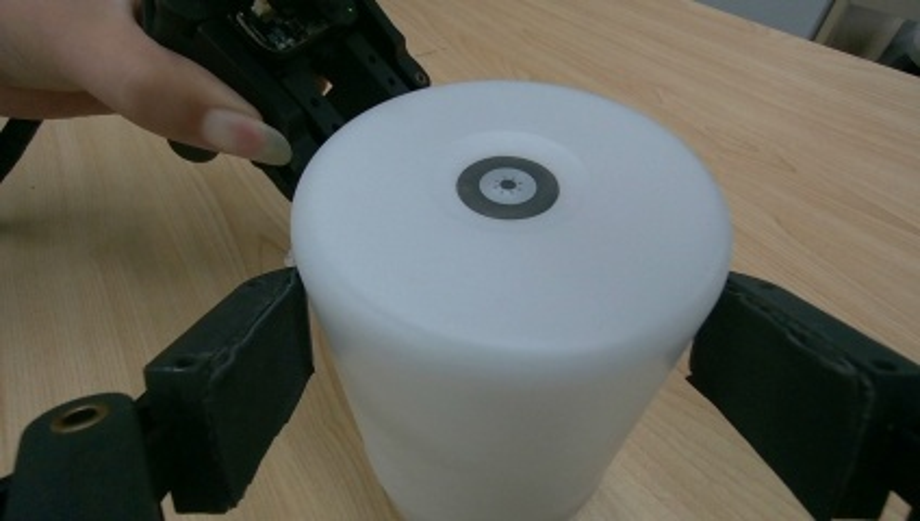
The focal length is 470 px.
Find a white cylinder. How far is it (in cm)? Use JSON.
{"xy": [513, 229], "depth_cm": 7.6}
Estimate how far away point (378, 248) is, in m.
0.073
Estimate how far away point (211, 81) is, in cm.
13.2
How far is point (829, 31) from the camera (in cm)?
124.0
